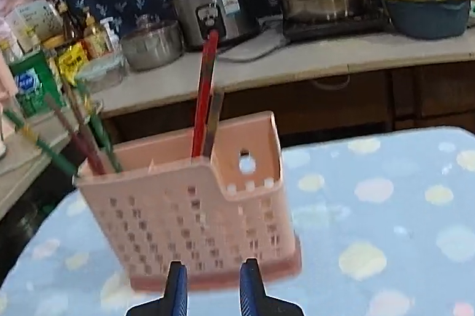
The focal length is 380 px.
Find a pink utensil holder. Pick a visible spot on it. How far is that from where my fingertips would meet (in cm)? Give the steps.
Where the fingertips would meet: pixel (215, 285), depth ≈ 12.9 cm
Pink utensil holder: pixel (214, 212), depth ≈ 32.3 cm
Forward = object depth - fingertip depth = 32.3 - 12.9 = 19.4 cm
Right of the fingertips ≈ 0.1 cm
Down from the fingertips ≈ -0.9 cm
Total distance = √(forward² + right² + down²) = √(19.4² + 0.1² + (-0.9)²) = 19.4 cm
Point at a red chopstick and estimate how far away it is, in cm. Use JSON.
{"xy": [208, 62], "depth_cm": 31.7}
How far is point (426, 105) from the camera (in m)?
0.828
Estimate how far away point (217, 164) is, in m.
0.363
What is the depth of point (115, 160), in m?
0.374
